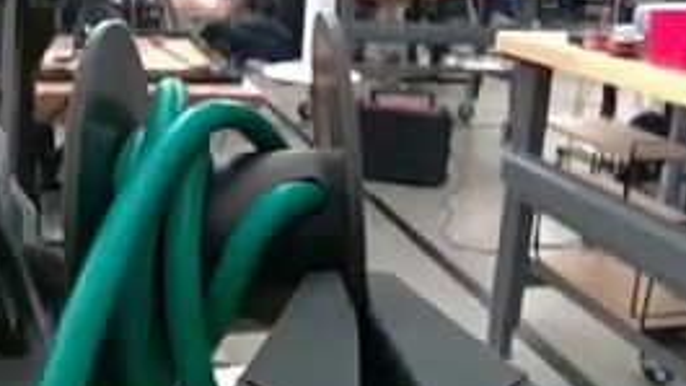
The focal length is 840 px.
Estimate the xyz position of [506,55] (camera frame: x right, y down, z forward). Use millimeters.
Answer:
(365, -315, 1939)

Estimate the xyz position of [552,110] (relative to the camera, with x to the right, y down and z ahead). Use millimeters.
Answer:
(533, -216, 2208)

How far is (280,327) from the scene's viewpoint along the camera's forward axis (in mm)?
86

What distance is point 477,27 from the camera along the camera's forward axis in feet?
16.241

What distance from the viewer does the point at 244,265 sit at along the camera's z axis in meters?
0.115

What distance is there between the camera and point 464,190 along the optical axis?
13.287 ft

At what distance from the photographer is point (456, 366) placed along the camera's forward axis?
78mm

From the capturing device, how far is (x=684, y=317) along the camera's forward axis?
1778 millimetres

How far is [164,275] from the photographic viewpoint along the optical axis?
0.376ft

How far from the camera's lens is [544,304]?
289.1 centimetres

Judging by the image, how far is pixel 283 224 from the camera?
117 millimetres

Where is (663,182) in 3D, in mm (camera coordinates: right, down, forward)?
(703, -24, 1913)
